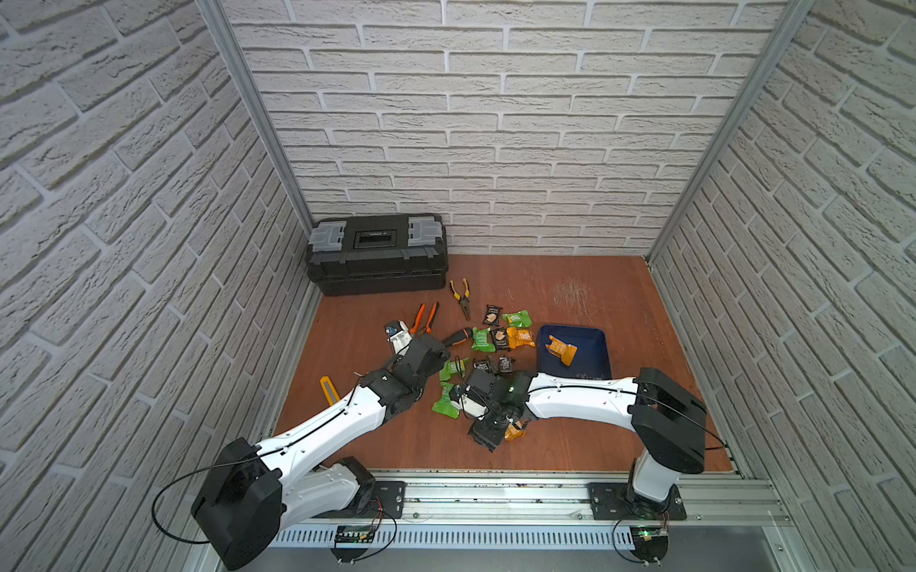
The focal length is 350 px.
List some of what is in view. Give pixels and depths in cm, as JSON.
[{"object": "yellow handled pliers", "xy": [467, 291], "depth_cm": 111.5}, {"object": "black plastic toolbox", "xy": [367, 254], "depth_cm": 98.9}]
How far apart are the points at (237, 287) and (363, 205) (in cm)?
45.1
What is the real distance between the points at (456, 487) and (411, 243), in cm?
64.5
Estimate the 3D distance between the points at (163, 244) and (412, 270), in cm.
56.2
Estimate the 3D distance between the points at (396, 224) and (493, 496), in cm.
78.4
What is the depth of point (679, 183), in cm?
103.5
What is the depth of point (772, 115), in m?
0.778
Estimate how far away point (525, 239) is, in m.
1.242
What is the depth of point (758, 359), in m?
0.806
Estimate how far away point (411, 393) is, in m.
0.610
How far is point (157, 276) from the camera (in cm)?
60.2
